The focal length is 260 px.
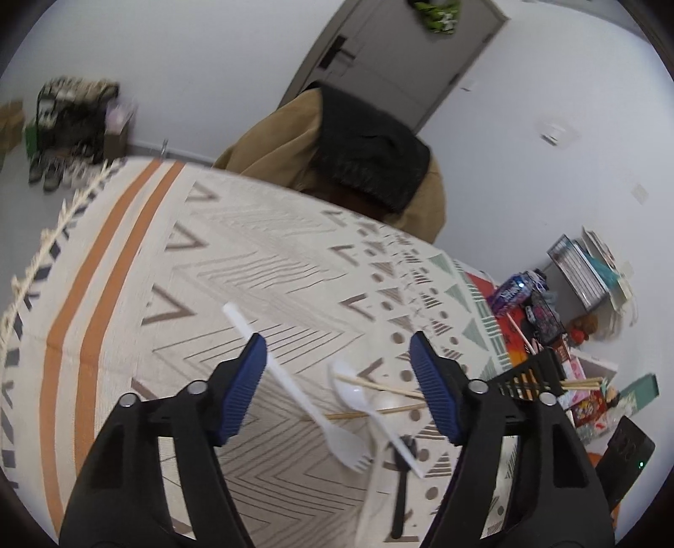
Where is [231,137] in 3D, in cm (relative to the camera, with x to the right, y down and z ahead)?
(-63.9, -80.1, 133.1)

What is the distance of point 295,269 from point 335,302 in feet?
0.18

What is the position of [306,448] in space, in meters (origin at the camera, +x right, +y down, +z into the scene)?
(-0.023, 0.137, 0.163)

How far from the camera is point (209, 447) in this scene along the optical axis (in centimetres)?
5.0

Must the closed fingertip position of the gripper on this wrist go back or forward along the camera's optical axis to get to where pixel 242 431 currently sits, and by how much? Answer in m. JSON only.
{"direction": "forward", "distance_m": 0.019}

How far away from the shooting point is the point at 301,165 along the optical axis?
0.47 m

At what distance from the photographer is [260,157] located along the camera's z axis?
42.6cm

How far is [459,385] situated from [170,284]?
0.714ft

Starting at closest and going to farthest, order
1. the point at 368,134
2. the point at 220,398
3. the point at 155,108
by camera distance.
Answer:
1. the point at 220,398
2. the point at 368,134
3. the point at 155,108

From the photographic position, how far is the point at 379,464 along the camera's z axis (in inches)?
7.08

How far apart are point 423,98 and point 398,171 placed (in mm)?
1301

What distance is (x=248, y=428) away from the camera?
6.02 inches

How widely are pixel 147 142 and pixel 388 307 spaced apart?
1.72 m

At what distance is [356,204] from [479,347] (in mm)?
376

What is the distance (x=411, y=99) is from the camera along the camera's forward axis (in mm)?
1341

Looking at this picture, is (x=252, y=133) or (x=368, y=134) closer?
(x=252, y=133)

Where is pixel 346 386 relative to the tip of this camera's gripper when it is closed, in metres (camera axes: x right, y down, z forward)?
(0.009, 0.070, 0.087)

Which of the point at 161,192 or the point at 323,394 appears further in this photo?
the point at 161,192

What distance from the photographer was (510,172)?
93.8cm

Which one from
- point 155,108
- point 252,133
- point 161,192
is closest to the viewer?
point 161,192

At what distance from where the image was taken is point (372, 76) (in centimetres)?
119.5

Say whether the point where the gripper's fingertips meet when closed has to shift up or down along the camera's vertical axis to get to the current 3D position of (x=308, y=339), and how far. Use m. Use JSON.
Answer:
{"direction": "down", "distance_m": 0.028}

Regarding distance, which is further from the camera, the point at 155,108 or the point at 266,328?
the point at 155,108

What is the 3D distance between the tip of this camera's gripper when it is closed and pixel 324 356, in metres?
0.11

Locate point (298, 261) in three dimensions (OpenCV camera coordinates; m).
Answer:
(-0.043, -0.010, 0.294)

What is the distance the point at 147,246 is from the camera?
0.20 metres

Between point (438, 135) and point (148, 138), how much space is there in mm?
1818
